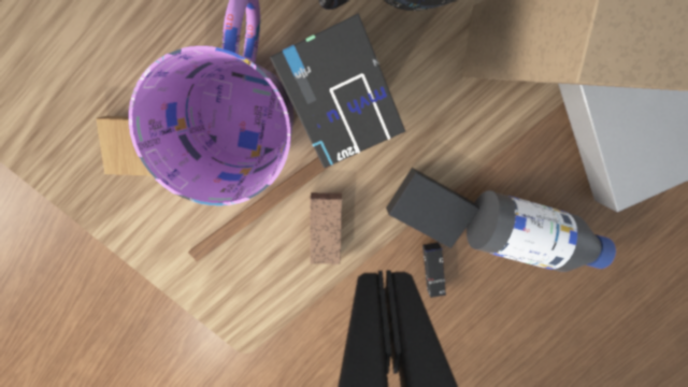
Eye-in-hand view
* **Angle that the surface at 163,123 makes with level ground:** 86°
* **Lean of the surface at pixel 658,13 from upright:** 90°
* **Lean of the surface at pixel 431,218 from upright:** 90°
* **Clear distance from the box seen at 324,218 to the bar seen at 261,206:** 11 millimetres
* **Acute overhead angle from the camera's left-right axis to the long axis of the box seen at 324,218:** 88°
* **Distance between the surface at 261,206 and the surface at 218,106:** 95 millimetres
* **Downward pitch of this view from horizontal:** 72°
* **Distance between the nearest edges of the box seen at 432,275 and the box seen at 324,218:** 81 millimetres
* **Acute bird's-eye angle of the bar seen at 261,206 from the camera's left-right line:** 36°
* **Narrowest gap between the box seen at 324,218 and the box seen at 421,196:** 42 millimetres
